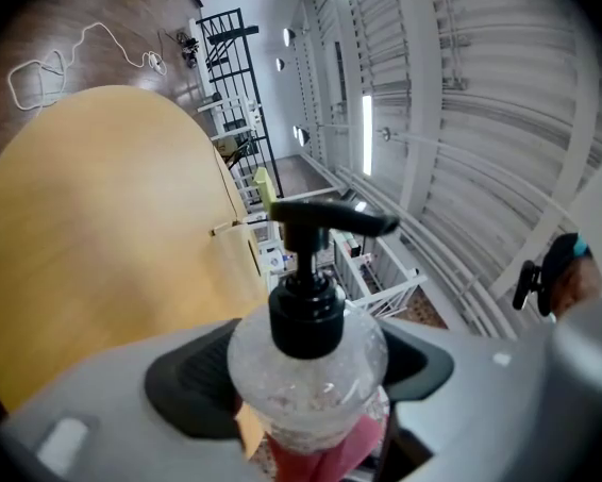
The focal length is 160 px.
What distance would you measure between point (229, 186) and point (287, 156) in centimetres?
522.2

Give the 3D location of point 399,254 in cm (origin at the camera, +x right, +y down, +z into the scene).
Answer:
(143.6, 20.2, 212.4)

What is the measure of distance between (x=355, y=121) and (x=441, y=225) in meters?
2.484

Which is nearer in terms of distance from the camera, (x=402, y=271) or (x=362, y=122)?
(x=402, y=271)

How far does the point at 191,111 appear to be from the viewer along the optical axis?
5.145 ft

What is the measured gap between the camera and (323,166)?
4.665m

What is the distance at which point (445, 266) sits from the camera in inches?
57.68

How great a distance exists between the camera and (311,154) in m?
5.107

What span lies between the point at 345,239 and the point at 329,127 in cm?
372.2

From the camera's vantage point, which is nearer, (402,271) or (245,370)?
(245,370)

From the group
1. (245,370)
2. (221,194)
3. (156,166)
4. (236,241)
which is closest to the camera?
(245,370)

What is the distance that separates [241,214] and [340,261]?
1389 mm

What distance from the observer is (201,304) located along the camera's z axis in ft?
0.949

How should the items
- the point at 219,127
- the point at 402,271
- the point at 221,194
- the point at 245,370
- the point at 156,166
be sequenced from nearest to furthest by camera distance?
the point at 245,370 → the point at 156,166 → the point at 221,194 → the point at 402,271 → the point at 219,127

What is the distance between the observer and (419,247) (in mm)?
1870

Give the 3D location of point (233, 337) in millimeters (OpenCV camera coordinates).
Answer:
(-46, 66, 95)

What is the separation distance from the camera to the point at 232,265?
45.2 centimetres

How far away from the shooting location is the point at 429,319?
1360 millimetres

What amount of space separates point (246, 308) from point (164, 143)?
530mm

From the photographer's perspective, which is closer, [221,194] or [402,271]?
[221,194]

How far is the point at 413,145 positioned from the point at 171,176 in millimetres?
2257

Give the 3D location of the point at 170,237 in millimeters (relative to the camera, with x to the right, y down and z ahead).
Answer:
(-241, -6, 248)

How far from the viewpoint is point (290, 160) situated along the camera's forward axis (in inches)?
203.21
